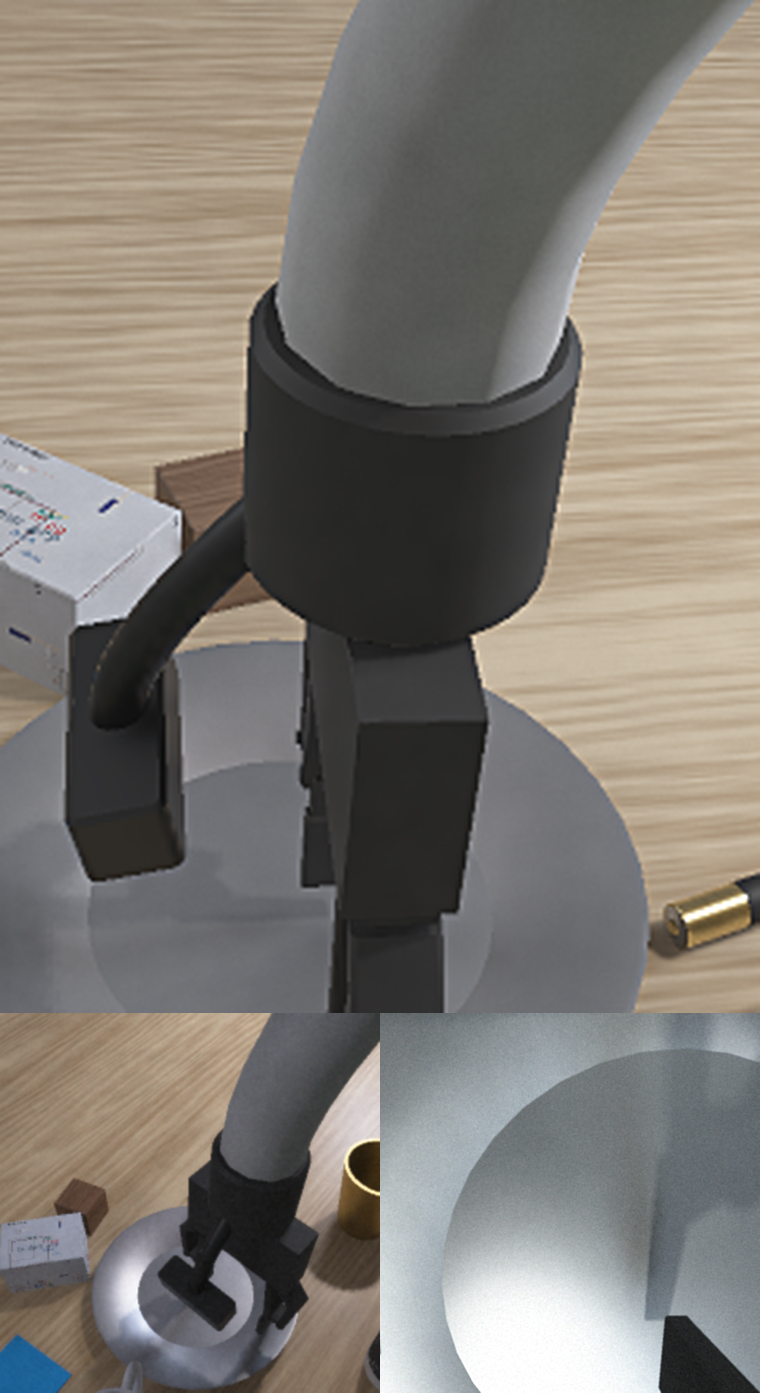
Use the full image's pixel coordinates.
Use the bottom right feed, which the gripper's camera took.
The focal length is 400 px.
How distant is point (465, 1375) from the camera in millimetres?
112

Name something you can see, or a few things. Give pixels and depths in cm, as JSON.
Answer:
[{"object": "plate", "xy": [556, 1198], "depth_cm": 10.5}]

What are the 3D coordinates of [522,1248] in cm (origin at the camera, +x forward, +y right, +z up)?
(10.6, -1.3, -1.2)

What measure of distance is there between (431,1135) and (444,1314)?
0.050 m

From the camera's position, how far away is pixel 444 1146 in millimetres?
95

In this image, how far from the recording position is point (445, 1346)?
108mm

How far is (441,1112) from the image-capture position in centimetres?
9.1

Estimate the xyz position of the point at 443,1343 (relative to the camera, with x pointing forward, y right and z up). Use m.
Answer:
(0.108, -0.036, -0.040)

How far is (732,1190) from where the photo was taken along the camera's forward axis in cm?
11.1

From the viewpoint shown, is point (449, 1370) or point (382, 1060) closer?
point (382, 1060)

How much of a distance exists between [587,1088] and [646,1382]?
86mm

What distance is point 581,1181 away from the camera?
10.5cm

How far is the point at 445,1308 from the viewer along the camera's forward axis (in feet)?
0.351

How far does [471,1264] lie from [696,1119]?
0.070 meters

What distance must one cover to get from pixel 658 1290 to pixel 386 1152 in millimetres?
81

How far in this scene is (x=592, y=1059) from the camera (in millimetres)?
98

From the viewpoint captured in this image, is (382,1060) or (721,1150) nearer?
(382,1060)

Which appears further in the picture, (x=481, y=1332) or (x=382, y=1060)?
(x=481, y=1332)
